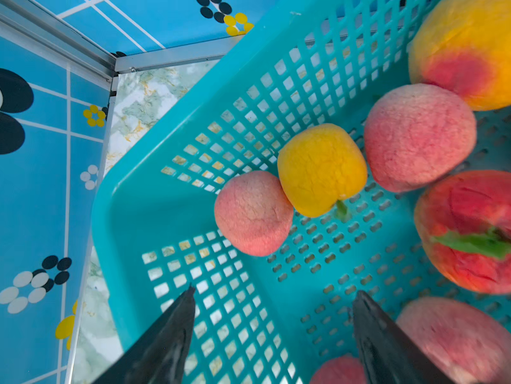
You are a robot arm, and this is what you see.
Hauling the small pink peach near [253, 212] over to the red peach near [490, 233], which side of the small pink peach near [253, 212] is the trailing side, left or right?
Left

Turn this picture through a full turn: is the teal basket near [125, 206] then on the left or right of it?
Left

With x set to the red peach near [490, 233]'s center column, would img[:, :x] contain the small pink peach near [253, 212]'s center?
Yes

